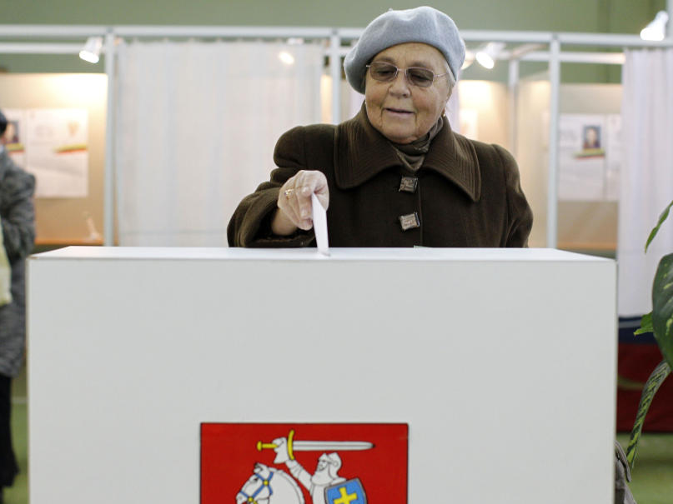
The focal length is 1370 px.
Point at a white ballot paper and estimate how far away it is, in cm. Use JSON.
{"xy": [320, 226], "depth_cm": 188.7}
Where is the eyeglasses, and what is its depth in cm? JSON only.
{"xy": [409, 72], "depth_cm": 248.7}
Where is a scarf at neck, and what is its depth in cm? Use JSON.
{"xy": [418, 147], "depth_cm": 254.6}
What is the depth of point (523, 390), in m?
1.74
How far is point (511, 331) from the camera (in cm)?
173.0
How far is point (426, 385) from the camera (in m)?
1.73
